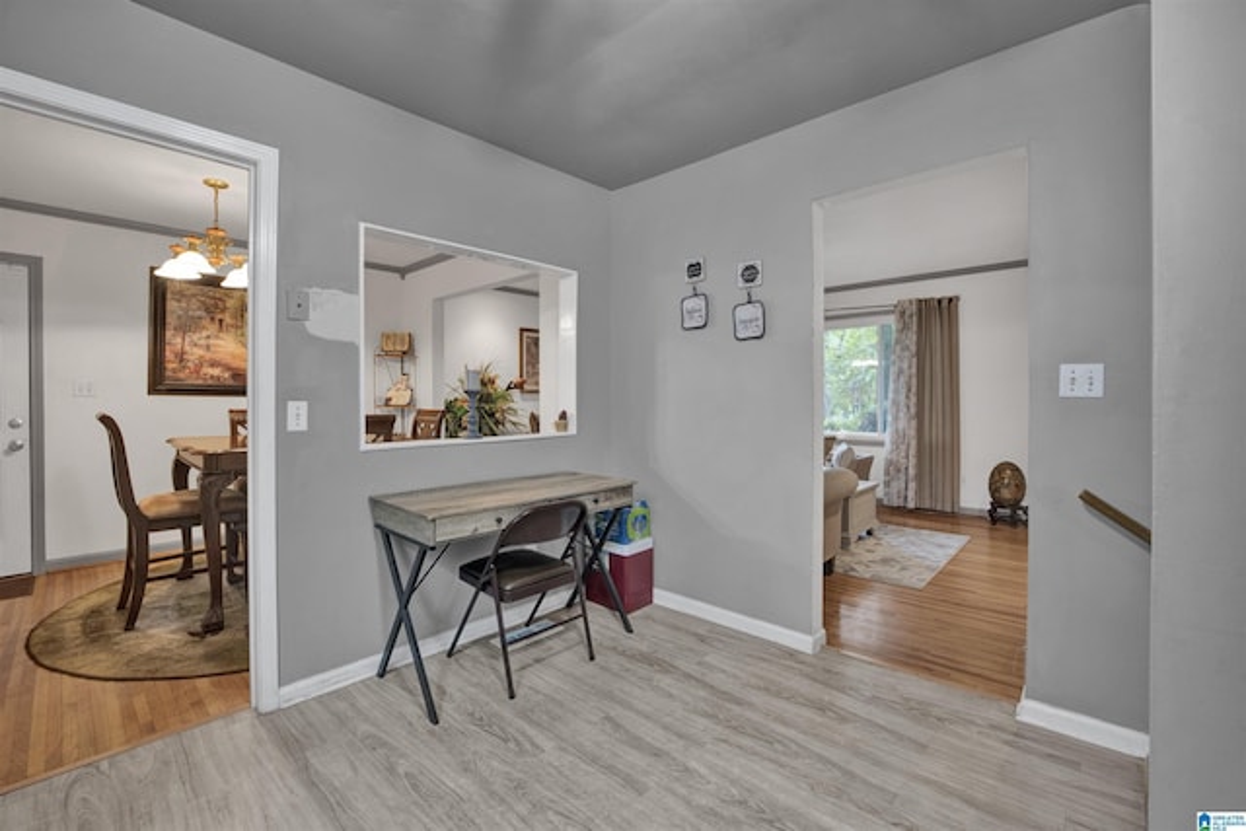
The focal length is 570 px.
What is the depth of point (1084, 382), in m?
2.004
